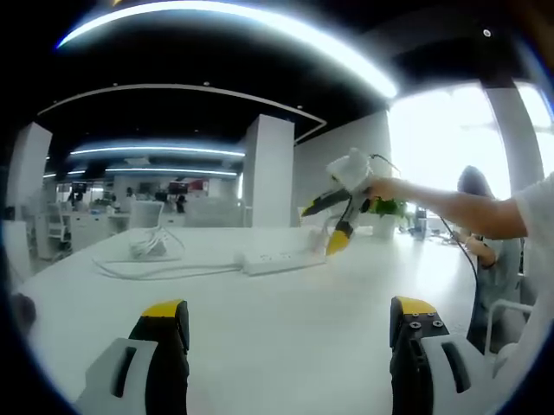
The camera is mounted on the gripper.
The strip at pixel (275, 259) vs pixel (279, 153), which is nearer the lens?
The strip at pixel (275, 259).
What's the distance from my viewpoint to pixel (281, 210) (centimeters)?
293.4 cm.
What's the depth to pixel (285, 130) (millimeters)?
2951 mm.
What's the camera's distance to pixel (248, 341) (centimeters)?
12.6 cm.
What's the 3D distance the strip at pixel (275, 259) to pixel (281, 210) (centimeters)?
259.3 cm.
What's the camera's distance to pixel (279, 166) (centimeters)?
291.4 cm.
